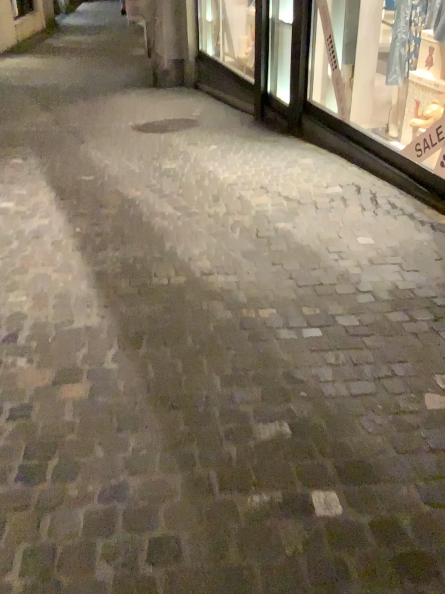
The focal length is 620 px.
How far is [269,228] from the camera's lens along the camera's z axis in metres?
3.67

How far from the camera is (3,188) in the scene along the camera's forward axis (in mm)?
4661

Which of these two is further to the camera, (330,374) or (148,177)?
(148,177)

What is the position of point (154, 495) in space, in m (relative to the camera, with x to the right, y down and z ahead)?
(-0.18, 0.54, 1.68)

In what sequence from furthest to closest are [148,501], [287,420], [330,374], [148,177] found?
[148,177] > [330,374] > [287,420] > [148,501]

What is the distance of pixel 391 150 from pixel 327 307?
2263 millimetres

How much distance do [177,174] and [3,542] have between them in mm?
3665

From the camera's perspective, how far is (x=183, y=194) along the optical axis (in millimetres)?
4375

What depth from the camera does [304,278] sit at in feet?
9.76

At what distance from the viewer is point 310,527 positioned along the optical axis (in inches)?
61.5

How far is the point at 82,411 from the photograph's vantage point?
2.03m

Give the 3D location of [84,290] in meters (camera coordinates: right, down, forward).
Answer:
(-0.65, -0.03, 2.93)

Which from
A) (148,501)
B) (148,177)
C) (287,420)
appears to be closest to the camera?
(148,501)

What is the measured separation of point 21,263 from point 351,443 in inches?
84.1

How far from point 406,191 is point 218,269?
5.89 ft

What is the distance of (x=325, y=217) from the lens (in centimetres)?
383

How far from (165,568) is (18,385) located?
99cm

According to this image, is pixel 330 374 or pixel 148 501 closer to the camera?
pixel 148 501

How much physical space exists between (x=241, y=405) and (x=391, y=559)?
715 millimetres

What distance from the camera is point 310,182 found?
4489 millimetres

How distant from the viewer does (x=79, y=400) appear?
209 centimetres

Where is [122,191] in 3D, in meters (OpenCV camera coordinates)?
(-0.72, -0.76, 4.48)
